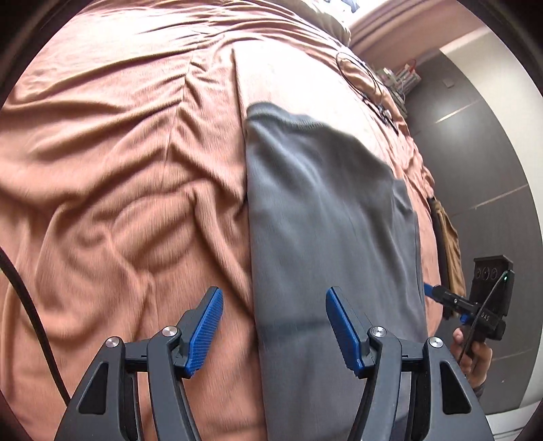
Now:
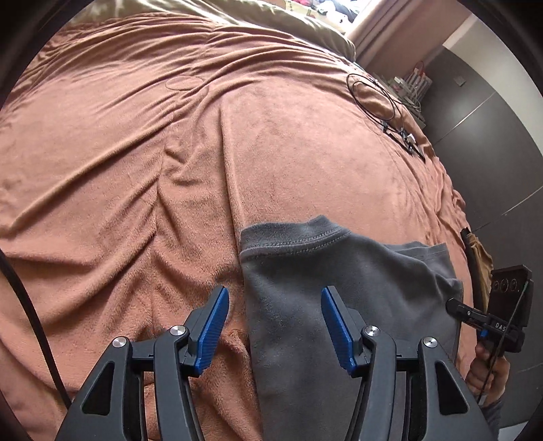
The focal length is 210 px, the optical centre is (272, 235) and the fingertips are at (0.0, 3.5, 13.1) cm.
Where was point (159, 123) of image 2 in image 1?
[185, 47]
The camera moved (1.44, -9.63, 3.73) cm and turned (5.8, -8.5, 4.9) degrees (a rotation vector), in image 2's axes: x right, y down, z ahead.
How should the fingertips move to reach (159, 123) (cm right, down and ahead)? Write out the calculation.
In image 1: (185, 47)
Lens distortion: too large to triangulate
Depth: about 16.6 cm
Right of the camera: about -11.3 cm
Down from the camera: about -11.2 cm
Offset = (right, down, depth) - fingertips = (-11.3, -11.2, 16.6) - (0.0, 3.5, 13.1) = (-11.3, -14.7, 3.5) cm
Between the fingers? no
